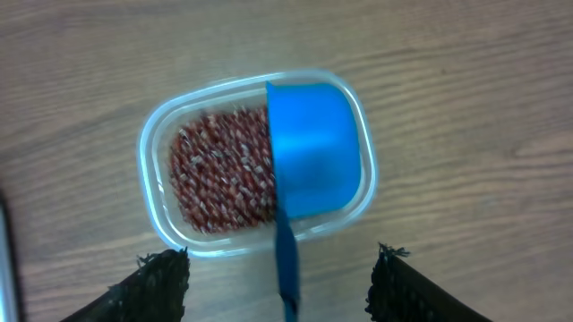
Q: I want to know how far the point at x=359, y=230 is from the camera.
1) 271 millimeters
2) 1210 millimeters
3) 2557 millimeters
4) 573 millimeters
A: 1
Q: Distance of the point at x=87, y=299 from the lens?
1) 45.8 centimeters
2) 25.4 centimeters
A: 2
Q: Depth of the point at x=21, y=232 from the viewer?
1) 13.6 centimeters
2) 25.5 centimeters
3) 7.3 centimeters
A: 2
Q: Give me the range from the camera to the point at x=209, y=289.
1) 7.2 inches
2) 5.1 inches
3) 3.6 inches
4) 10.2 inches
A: 4
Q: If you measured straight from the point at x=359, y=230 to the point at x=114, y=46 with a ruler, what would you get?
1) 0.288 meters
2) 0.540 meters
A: 1
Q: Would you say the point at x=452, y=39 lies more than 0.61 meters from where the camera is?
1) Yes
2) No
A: 2
